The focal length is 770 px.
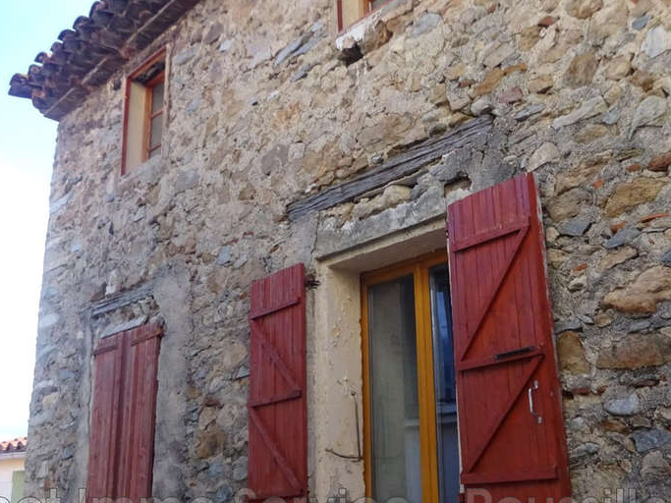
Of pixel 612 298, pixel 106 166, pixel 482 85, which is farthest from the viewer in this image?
pixel 106 166

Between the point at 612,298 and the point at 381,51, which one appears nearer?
the point at 612,298

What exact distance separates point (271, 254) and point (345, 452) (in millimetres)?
1207

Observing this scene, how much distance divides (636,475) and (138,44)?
4980 millimetres

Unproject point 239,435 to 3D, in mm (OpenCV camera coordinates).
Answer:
(-517, 1002, 4181)

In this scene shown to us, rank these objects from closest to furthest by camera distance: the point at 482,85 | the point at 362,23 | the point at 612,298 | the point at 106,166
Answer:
the point at 612,298, the point at 482,85, the point at 362,23, the point at 106,166

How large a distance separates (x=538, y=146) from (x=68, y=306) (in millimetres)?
4166

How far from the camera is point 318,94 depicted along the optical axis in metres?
4.32

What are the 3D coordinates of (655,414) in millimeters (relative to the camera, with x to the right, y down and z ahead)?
(1091, 553, 2483)

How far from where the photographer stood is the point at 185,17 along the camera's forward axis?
225 inches

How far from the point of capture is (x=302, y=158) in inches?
170

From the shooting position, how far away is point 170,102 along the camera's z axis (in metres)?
5.58

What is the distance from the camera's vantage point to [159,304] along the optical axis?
5.04 meters

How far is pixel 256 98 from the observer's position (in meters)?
4.77

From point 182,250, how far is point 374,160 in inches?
67.2

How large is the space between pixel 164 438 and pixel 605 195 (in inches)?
121

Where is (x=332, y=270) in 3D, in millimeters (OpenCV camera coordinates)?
(-10, 101, 3975)

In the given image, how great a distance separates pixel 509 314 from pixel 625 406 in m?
0.57

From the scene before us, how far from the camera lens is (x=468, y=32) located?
3.56m

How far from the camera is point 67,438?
5630 millimetres

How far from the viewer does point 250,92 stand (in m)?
4.85

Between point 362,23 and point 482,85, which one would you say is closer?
point 482,85

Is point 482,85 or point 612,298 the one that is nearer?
point 612,298
